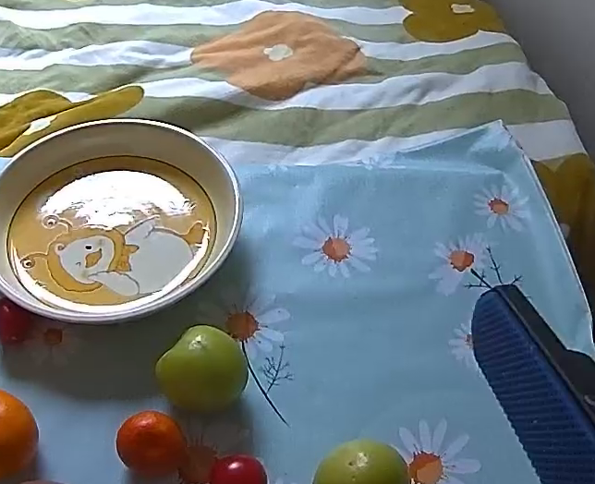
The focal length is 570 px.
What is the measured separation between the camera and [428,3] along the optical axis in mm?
1073

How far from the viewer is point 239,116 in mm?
805

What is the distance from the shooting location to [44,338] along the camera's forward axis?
357mm

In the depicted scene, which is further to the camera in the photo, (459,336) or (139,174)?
(139,174)

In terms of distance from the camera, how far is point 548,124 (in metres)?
0.786

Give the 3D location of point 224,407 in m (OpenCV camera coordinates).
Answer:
(-0.043, 0.105, 0.343)

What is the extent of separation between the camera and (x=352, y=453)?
0.932 feet

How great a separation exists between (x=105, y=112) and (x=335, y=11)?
52.0cm

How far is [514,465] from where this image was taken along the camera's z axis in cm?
32.5

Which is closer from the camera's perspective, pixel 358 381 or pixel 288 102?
pixel 358 381

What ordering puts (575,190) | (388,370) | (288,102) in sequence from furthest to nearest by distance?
(288,102)
(575,190)
(388,370)

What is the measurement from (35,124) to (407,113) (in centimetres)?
55.4

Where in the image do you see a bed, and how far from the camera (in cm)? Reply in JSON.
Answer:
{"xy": [134, 46], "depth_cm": 91.4}

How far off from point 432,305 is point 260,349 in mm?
128

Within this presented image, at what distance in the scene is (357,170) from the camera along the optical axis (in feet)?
1.616

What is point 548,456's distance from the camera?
88 mm

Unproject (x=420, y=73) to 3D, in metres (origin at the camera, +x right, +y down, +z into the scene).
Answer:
(0.208, -0.270, 0.890)

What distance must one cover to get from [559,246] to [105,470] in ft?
1.198
